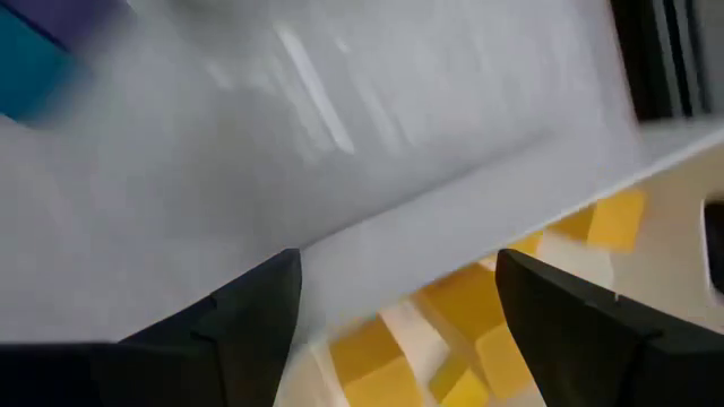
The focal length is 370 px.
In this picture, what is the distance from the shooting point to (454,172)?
18.9 centimetres

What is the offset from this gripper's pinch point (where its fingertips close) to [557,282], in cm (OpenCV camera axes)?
(3.2, -0.1, -2.9)

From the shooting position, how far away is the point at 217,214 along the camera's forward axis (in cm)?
16.2

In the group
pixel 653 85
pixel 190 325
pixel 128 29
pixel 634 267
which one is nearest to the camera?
pixel 190 325

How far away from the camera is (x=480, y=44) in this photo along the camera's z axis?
0.589 feet

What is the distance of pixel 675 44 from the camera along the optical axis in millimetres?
191

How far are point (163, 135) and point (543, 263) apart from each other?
5.73 inches

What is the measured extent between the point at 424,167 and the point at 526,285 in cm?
10.2

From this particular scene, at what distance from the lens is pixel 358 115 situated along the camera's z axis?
0.559 ft

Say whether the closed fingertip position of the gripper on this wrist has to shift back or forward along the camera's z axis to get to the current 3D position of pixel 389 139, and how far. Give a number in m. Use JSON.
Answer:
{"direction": "forward", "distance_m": 0.067}

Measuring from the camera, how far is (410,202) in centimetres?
18.6

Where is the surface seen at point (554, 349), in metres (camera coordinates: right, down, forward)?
(0.042, 0.032, 0.079)

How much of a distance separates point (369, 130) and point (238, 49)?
0.07m

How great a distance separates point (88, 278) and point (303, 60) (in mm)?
129

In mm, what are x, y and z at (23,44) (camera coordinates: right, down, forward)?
(-110, -52, 120)

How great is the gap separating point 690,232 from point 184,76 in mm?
278

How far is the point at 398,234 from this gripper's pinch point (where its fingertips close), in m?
0.08

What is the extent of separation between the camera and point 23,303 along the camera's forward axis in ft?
0.48

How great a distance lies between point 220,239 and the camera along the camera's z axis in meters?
0.16

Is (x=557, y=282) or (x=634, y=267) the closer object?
(x=557, y=282)

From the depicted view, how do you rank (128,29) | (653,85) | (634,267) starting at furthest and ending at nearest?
(634,267) > (653,85) > (128,29)

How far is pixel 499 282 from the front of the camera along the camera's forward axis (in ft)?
0.35

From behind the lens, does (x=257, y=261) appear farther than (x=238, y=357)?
Yes

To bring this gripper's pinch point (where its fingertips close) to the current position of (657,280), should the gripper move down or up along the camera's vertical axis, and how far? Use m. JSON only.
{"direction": "down", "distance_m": 0.027}

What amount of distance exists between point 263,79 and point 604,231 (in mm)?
202

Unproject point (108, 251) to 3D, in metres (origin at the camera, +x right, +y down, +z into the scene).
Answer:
(-0.105, 0.020, 0.153)
